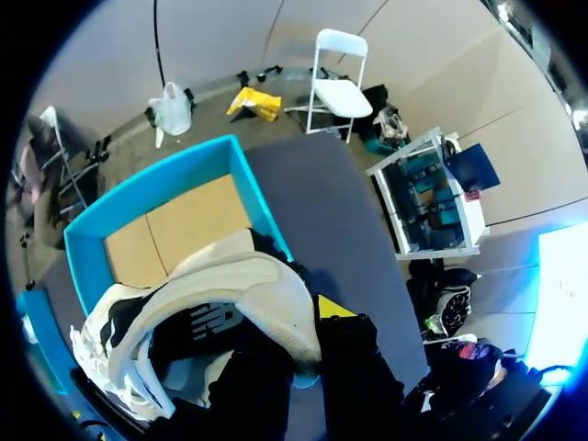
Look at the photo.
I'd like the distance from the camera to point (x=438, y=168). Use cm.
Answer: Around 113.0 cm.
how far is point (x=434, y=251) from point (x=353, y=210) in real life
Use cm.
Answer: Around 104.0 cm.
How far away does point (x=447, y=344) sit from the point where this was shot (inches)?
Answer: That's 31.1 in.
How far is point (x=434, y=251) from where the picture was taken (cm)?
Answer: 114.6 cm.
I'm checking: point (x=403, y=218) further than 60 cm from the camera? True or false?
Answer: true
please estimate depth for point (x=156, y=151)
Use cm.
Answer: I'd say 97.9 cm.
